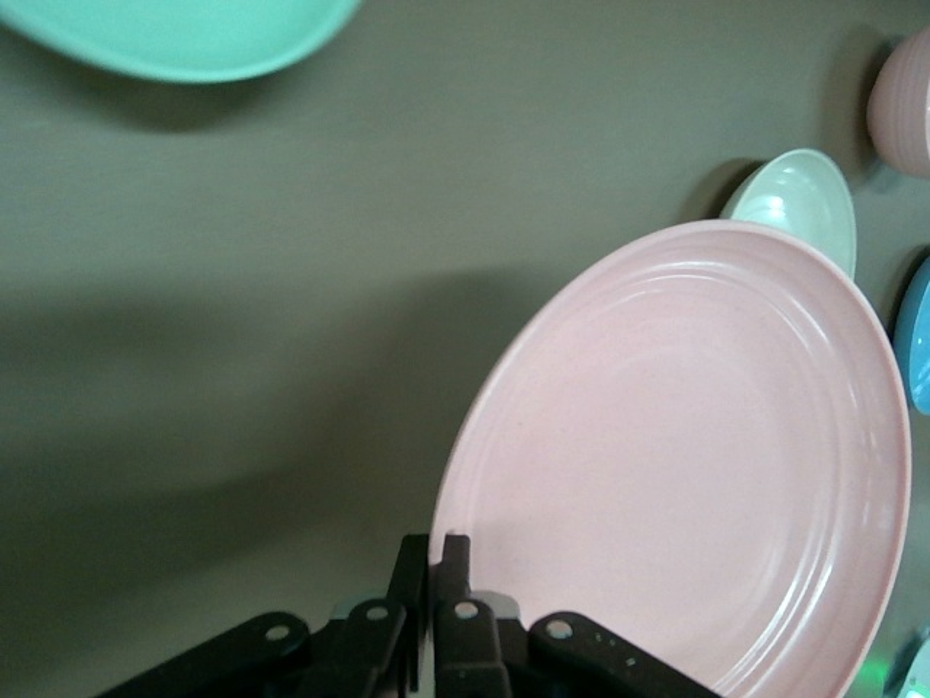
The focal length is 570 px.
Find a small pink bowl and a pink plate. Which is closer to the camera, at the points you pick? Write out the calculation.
Small pink bowl: at (898, 101), depth ≈ 45.1 cm
Pink plate: at (679, 466), depth ≈ 19.1 cm
Comparison: 19.1 < 45.1
Closer: pink plate
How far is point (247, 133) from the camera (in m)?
0.228
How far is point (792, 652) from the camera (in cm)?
20.3
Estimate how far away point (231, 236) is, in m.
0.232
